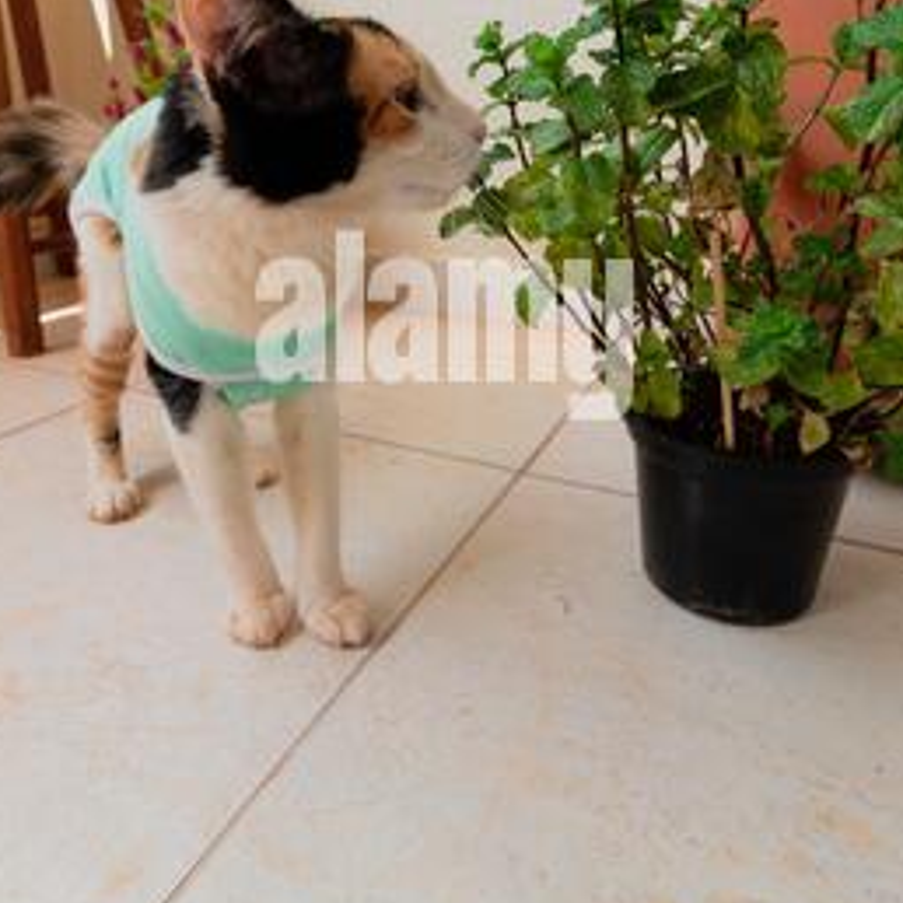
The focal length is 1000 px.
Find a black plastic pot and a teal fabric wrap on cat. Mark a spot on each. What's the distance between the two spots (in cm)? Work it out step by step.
Black plastic pot: at (736, 526), depth ≈ 54.1 cm
Teal fabric wrap on cat: at (166, 309), depth ≈ 49.7 cm
Difference across the image ≈ 31.8 cm
Depth difference = 54.1 - 49.7 = 4.4 cm
Straight-line distance = sqrt(difference across the image^2 + depth difference^2) = sqrt(31.8^2 + 4.4^2) = 32.1 cm
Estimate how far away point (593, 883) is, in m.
0.413
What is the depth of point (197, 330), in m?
0.493
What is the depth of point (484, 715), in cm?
50.0
